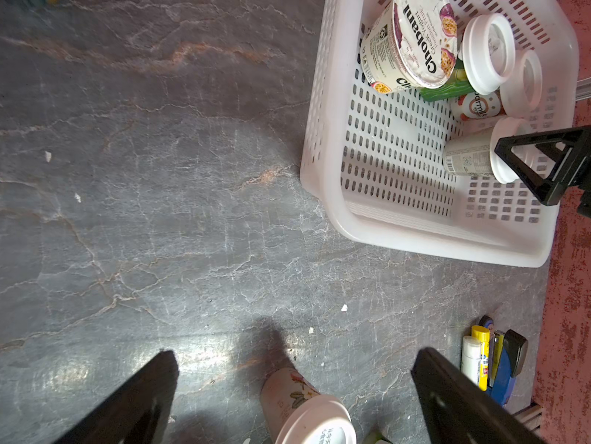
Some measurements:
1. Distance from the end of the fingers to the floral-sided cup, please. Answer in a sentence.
It's 13.4 cm.
